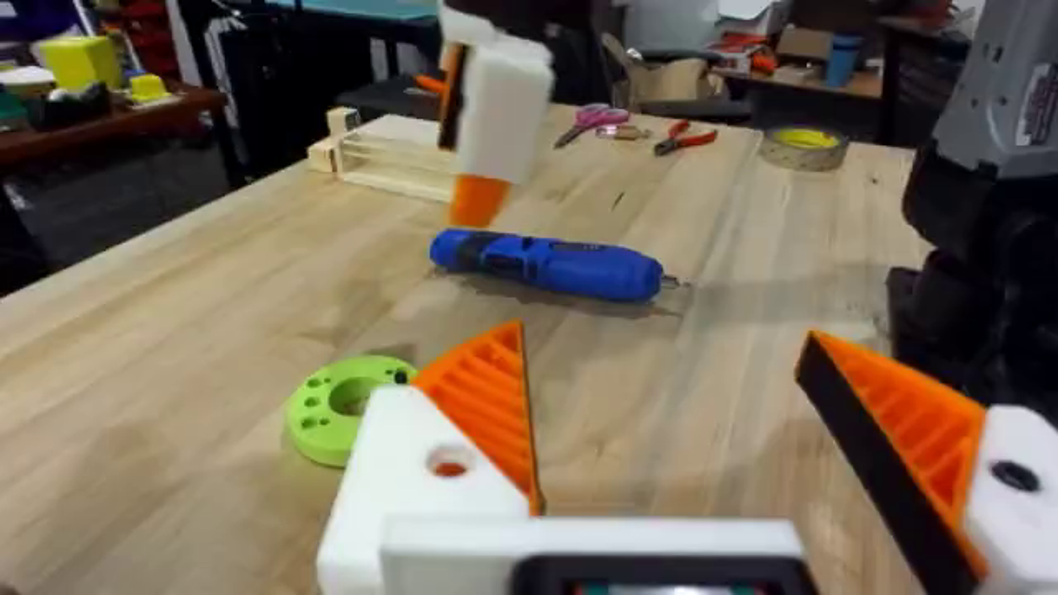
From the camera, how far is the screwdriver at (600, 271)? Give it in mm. 492
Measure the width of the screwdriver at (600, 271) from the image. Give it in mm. 42
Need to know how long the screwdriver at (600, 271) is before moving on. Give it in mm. 223
